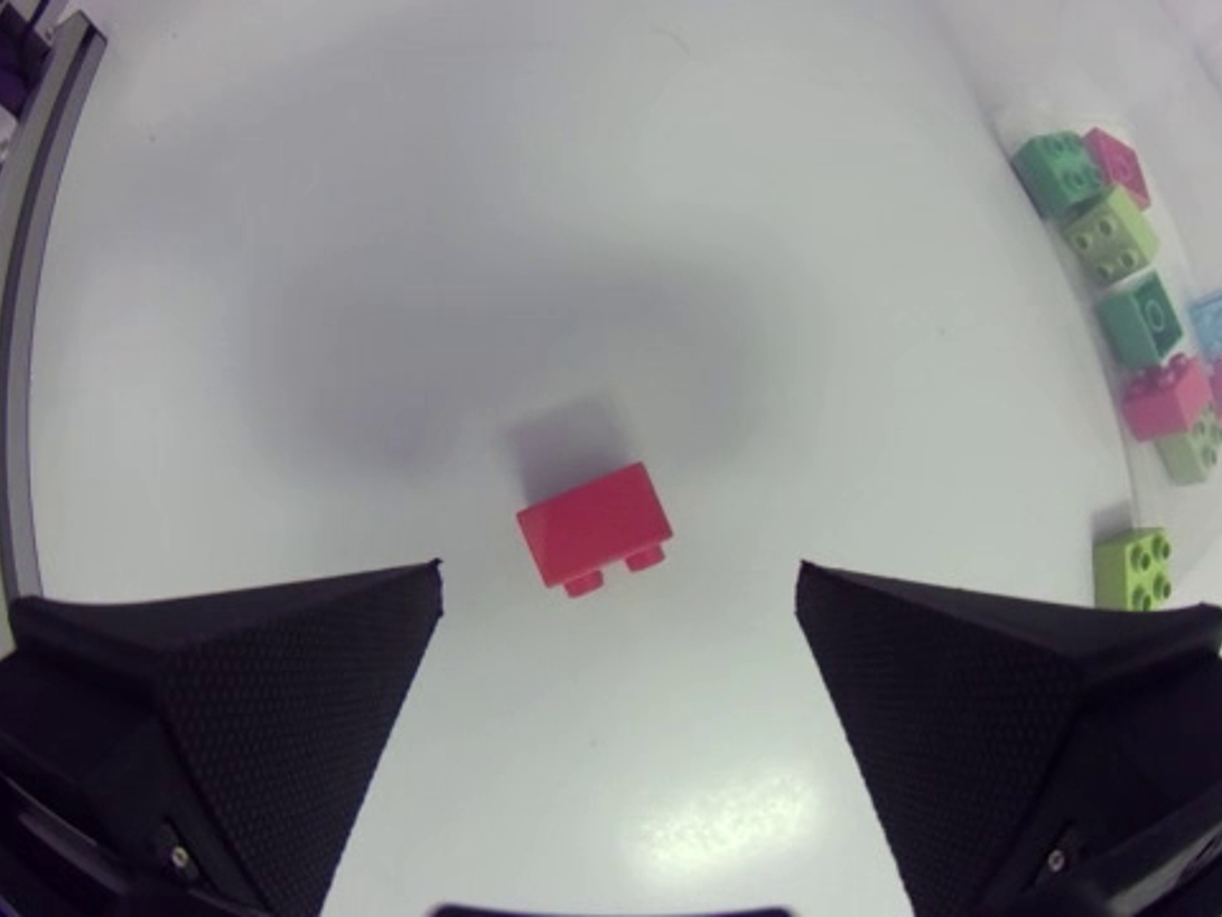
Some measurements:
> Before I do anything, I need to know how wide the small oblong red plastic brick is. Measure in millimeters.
20 mm.
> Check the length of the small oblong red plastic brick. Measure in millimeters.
32 mm.
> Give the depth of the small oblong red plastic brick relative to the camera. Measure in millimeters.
129 mm.
